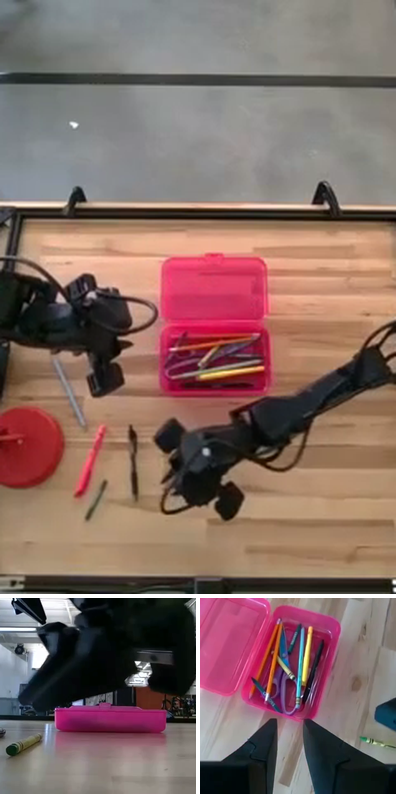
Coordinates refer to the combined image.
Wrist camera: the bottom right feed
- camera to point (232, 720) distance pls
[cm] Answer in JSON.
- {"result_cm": 32.3}
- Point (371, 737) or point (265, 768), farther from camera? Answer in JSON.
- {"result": "point (371, 737)"}
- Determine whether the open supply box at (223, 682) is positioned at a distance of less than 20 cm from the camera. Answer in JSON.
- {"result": false}
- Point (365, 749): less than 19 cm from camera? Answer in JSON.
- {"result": false}
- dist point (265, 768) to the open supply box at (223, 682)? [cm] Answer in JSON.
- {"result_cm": 31.8}
